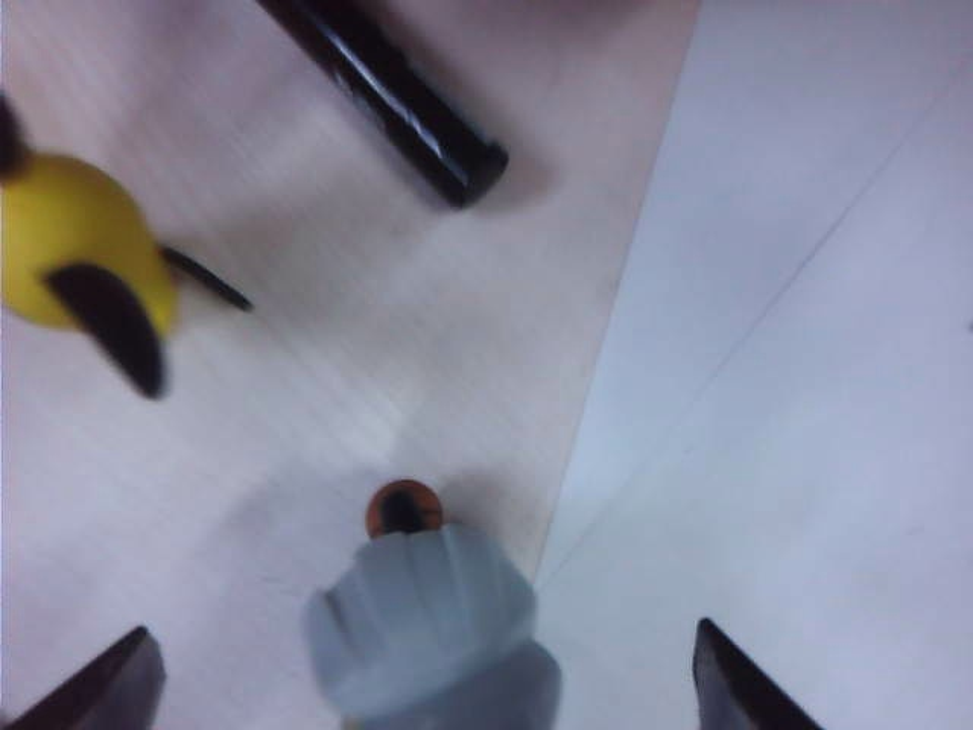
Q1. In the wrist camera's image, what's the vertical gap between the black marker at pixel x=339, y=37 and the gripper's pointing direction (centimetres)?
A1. up 6.3 cm

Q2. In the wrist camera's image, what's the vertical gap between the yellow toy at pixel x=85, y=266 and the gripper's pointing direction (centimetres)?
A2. up 3.6 cm

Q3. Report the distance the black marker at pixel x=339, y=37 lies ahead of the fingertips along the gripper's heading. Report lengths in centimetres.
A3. 10.8 cm

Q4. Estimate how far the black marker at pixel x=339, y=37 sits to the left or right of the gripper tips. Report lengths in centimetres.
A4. left 2.8 cm

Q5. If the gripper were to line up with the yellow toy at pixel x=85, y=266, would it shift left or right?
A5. left

